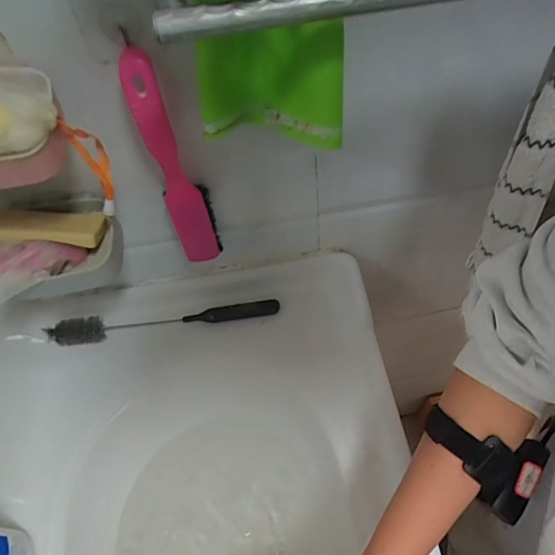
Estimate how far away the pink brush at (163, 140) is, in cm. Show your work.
Opposite edges: (125, 37), (214, 259)
Physical size across the view: about 23.1 cm
Size in the image = sqrt((214 - 125)^2 + (259 - 37)^2) = 239 px
Focal length: about 460 px
Depth = focal length * physical size / size in the image = 460 * 23.1 / 239 = 44.5 cm
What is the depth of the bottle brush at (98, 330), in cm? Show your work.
Opposite edges: (47, 335), (279, 307)
Physical size across the view: about 30.6 cm
Size in the image = sqrt((279 - 47)^2 + (335 - 307)^2) = 234 px
Depth = focal length * physical size / size in the image = 460 * 30.6 / 234 = 60.2 cm
